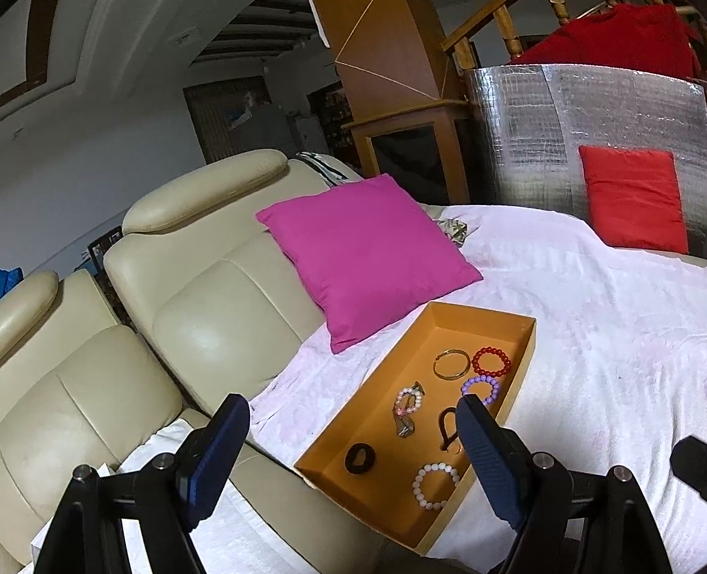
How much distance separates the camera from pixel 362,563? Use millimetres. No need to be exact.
297 millimeters
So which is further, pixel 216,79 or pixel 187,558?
pixel 216,79
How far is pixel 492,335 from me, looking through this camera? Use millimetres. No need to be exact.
486 millimeters
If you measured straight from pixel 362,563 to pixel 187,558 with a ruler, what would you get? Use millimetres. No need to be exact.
416 millimeters
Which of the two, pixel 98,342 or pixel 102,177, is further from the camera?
pixel 102,177
